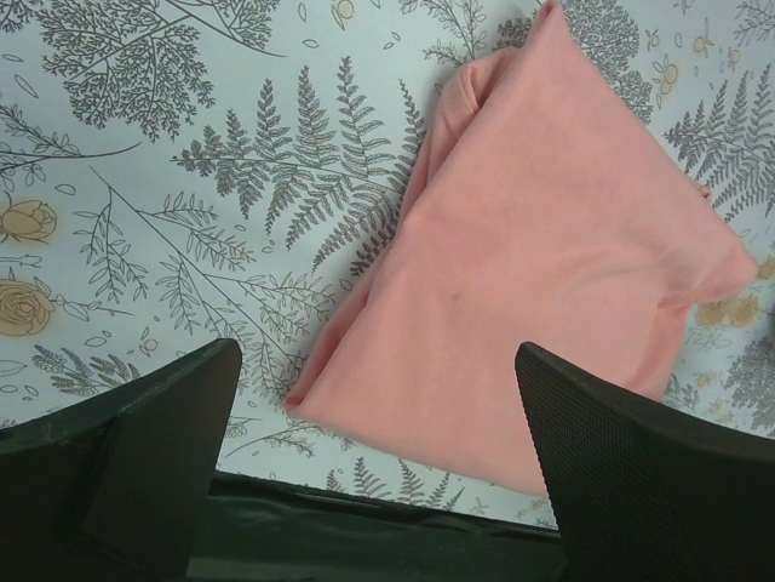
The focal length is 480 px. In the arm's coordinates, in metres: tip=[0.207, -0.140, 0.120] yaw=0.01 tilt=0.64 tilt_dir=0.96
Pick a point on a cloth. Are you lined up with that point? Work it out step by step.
Cloth: at (552, 230)
Where the gripper would land if lowered straight down: (293, 261)
Gap right in the picture: about 0.131 m
Gap up in the picture: about 0.013 m
Picture right, in the arm's axes = (cos(yaw), sin(yaw)) = (cos(0.01), sin(0.01)) = (1.000, 0.010)
Picture up, in the arm's axes = (-sin(yaw), cos(yaw)) = (-0.010, 1.000)
Move = gap right * picture right + gap up * picture up = 0.131 * (1.000, 0.010) + 0.013 * (-0.010, 1.000) = (0.131, 0.014) m
Goal = tip + move = (0.207, -0.140) + (0.131, 0.014) = (0.338, -0.126) m
Distance to move = sqrt(0.131^2 + 0.014^2) = 0.132 m
Lined up (within 0.02 m)? 0.132 >= 0.02, so no
